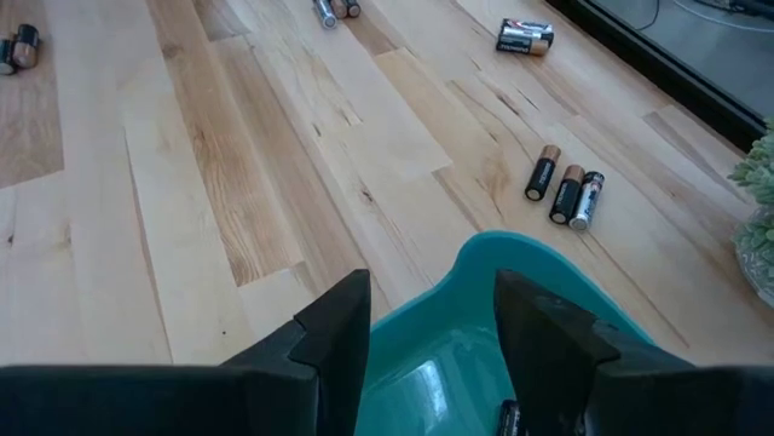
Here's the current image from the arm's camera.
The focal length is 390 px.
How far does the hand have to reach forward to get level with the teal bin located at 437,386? approx. 6.8 cm
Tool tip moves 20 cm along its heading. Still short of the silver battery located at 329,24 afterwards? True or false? true
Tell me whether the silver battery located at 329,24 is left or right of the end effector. left
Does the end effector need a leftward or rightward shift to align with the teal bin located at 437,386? right
